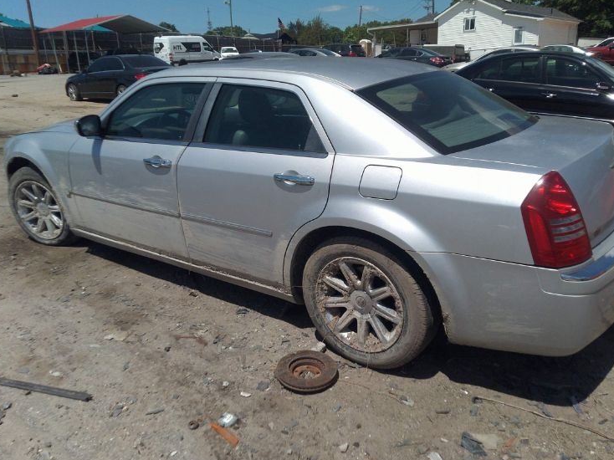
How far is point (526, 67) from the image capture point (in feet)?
28.4

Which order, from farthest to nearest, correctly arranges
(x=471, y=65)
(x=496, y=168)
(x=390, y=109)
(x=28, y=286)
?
(x=471, y=65) > (x=28, y=286) > (x=390, y=109) > (x=496, y=168)

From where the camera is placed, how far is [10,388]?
304 cm

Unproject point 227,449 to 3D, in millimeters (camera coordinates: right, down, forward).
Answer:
(-378, 1039, 2542)

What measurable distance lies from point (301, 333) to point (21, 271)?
2.65 meters

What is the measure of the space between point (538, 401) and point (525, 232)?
3.31 ft

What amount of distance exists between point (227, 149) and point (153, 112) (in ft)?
3.30

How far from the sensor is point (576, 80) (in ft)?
26.8

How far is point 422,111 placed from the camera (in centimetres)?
310

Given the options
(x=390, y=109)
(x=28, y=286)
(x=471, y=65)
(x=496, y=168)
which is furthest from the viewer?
(x=471, y=65)

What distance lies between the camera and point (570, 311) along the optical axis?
2.41m

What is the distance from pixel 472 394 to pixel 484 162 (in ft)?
4.09

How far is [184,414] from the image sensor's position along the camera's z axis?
9.13 feet

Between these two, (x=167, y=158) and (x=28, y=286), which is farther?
(x=28, y=286)

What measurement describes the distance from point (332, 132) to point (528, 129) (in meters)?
1.29

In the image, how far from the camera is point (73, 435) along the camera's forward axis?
2.67 m

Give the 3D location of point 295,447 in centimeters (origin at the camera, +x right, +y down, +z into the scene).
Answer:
(-5, 103, 255)

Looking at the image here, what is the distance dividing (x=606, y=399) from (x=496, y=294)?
2.99 feet

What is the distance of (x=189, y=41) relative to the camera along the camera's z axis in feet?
98.8

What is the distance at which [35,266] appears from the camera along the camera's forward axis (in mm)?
4670

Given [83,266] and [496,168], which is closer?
[496,168]

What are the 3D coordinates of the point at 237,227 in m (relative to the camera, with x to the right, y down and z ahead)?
(-0.44, -0.01, 3.36)
